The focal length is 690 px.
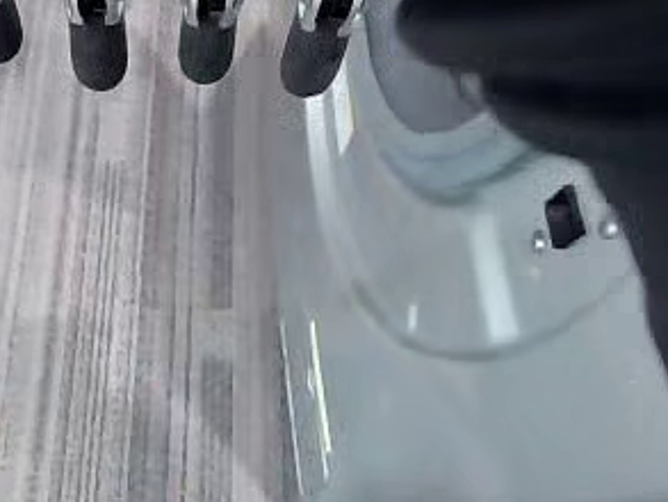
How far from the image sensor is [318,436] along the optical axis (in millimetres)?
612

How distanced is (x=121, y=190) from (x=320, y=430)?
0.293 m

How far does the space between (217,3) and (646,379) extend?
163mm

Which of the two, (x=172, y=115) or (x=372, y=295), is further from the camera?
(x=172, y=115)

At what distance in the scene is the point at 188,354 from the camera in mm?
617

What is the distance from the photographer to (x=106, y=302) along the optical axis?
0.622 metres

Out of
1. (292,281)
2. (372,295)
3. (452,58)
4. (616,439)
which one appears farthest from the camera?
(292,281)

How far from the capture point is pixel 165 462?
58.4 centimetres

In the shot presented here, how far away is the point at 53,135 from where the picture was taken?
2.202ft

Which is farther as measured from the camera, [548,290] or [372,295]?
[372,295]

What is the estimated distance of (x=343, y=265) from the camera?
56.2 cm

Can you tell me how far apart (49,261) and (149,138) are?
16.1 cm

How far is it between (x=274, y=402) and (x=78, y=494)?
179mm

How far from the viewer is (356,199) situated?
521mm

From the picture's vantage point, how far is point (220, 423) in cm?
60.1

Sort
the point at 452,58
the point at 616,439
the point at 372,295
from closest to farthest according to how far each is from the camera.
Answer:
the point at 452,58, the point at 616,439, the point at 372,295

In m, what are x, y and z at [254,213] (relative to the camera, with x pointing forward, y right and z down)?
(0.673, -0.080, -0.037)

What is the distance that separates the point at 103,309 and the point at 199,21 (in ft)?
1.682

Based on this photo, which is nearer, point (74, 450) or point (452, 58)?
point (452, 58)

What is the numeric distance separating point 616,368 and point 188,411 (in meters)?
0.438

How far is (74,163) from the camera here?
66.4 centimetres

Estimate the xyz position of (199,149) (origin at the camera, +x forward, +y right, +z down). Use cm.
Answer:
(68.8, -13.9, -10.4)

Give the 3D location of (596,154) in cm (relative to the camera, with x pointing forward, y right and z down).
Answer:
(9.5, 3.3, -1.3)
